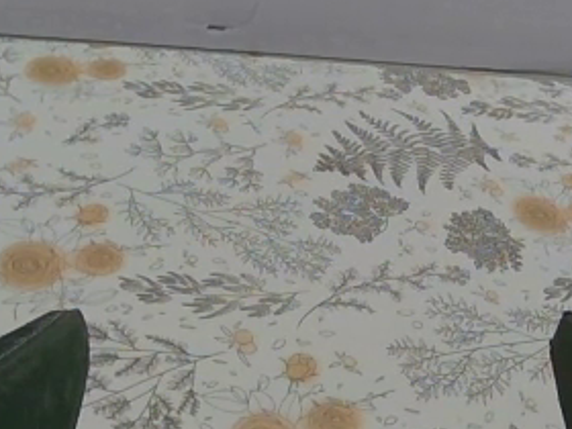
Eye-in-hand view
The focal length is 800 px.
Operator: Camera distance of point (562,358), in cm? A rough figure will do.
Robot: Point (562,358) sits about 14 centimetres away.
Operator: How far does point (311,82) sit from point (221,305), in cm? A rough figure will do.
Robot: I'd say 25 centimetres.
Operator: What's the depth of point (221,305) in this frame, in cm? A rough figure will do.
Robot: 49 centimetres.
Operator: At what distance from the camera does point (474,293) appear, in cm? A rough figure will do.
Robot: Close to 52 centimetres.
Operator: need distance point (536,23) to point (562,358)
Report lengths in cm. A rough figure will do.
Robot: roughly 64 centimetres
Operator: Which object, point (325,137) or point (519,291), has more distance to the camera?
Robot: That would be point (325,137).
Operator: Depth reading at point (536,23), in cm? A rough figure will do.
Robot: The camera is 73 centimetres from point (536,23).
